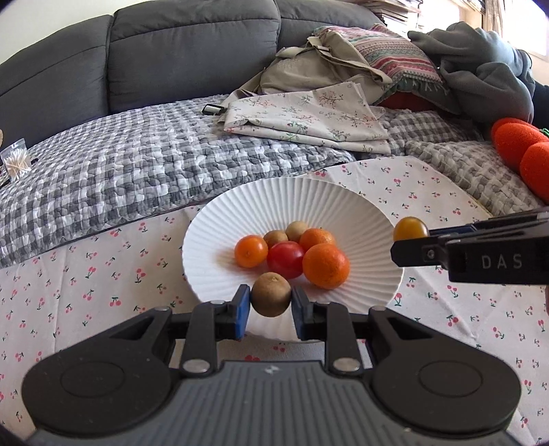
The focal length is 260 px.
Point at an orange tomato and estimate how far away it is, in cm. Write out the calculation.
Position in the image: (250, 249)
Edge pixels: (235, 259), (266, 243)
Size in pixels = sqrt((266 - 235)^2 + (259 - 243)^2) = 35 px
True size ≈ 3.3 cm
Depth = focal length * true size / size in pixels = 260 * 3.3 / 35 = 24.5 cm
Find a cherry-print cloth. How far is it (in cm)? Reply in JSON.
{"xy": [63, 296], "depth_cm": 22.5}
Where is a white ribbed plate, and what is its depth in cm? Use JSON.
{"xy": [261, 206], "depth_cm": 30.4}
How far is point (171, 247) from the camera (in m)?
0.29
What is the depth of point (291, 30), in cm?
70.8
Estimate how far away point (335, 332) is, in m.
0.08
